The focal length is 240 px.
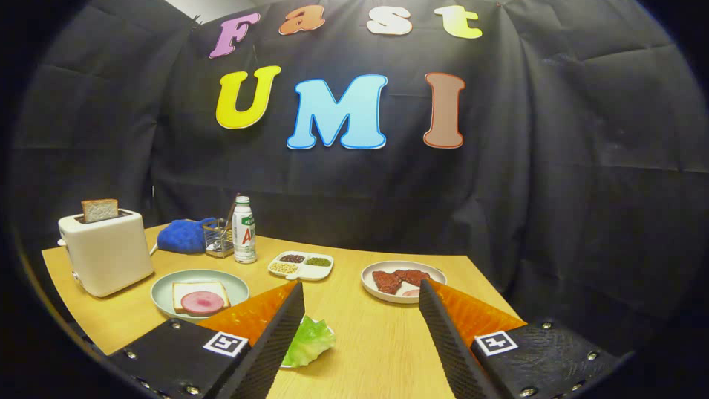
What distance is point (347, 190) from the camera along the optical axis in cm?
68.1

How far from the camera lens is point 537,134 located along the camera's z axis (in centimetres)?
51.0

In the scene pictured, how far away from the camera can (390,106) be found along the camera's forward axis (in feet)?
2.018

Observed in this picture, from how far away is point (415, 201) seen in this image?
0.648 meters

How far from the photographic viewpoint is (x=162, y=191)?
914 mm

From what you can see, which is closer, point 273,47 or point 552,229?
point 552,229

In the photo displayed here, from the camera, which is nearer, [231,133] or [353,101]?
[353,101]

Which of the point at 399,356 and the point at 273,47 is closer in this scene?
the point at 399,356

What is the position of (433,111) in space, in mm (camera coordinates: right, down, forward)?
(216, -276, 598)

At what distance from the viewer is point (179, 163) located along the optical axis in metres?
0.843

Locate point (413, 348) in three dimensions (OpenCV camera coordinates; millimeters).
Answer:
(65, 200, 227)

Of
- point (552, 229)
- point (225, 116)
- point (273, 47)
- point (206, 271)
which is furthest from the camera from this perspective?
point (225, 116)

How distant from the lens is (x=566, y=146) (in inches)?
18.34

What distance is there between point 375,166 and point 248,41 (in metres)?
0.698

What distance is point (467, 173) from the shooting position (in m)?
0.609

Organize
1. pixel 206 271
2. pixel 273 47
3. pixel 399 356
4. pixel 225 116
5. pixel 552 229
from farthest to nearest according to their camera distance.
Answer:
pixel 225 116, pixel 273 47, pixel 552 229, pixel 206 271, pixel 399 356

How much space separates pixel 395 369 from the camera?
0.623 ft

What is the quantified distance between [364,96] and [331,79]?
0.123 metres

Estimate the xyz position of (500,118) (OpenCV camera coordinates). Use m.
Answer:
(0.410, -0.259, 0.562)

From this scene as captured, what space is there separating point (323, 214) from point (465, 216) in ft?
1.332

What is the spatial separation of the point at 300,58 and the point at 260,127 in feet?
0.935

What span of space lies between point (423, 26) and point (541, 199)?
0.660 metres

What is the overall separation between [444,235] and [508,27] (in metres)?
0.785
